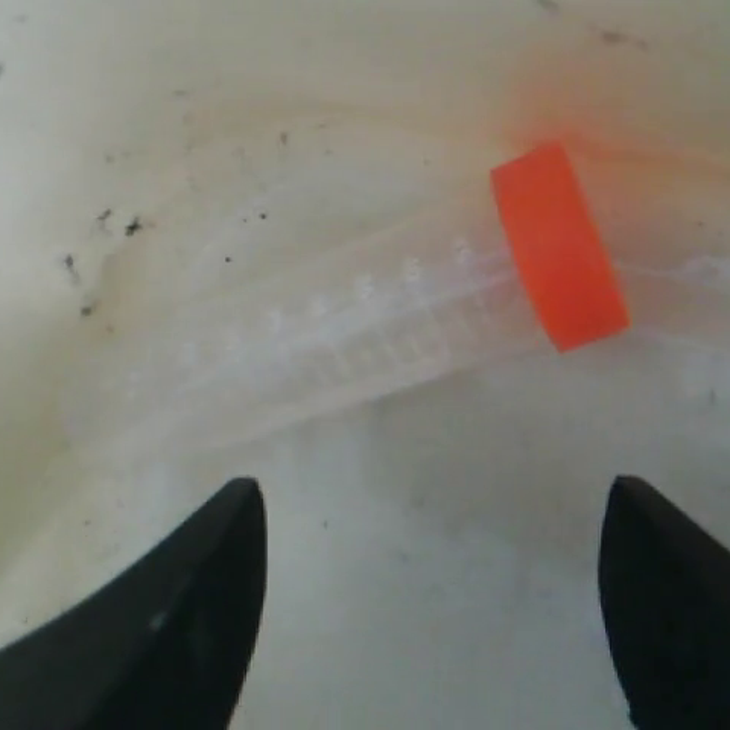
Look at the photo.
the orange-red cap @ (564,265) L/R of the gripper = right
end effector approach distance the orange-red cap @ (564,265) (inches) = 0.8
